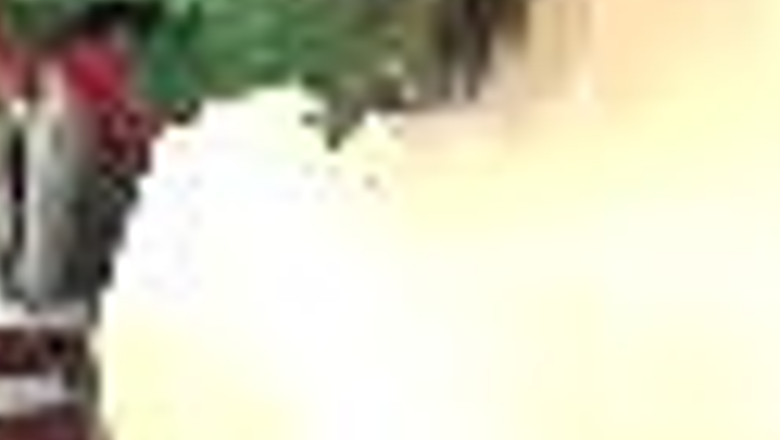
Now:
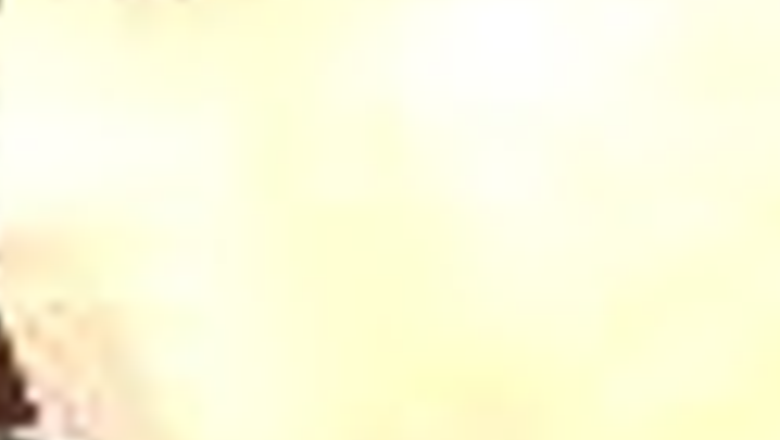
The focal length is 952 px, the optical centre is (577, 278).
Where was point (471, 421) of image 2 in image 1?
out of view
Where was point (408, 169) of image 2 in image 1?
[699, 360]
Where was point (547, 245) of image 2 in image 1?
out of view
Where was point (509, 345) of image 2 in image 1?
out of view
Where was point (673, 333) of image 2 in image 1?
out of view
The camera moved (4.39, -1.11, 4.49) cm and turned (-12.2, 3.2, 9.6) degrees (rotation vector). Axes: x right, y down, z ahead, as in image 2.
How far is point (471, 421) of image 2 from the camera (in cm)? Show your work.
Same point in image 1: out of view, so can't triangulate
Depth ≈ 17.8 cm
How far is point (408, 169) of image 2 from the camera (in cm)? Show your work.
Same point in image 1: (699, 360)
Lens distortion: small
Without the rotation = (699, 360) rotated by (12.2, -3.2, -9.6) degrees = (641, 140)
Parallax in x = 641 - 408 = 233 px
Pixels from centre = 641 - 577 = 64 px
Depth = (focal length × move right - pixels from centre × move ahead) / parallax = (952 × 4.39 - 64 × 4.49) / 233 = (4179.28 - 287.36) / 233 = 3891.92 / 233 = 16.7 cm
